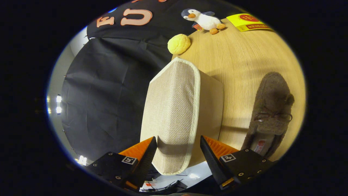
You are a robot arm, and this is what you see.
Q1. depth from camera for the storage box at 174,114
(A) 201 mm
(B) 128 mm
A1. B

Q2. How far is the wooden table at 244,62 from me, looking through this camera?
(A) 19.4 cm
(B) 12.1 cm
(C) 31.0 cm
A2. A

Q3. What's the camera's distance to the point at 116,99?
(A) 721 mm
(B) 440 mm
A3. A

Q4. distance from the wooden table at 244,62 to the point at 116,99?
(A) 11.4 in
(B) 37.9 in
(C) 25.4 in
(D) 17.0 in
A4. B

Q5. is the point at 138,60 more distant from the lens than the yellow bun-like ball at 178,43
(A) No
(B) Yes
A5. B

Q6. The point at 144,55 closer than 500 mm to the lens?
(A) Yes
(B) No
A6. B

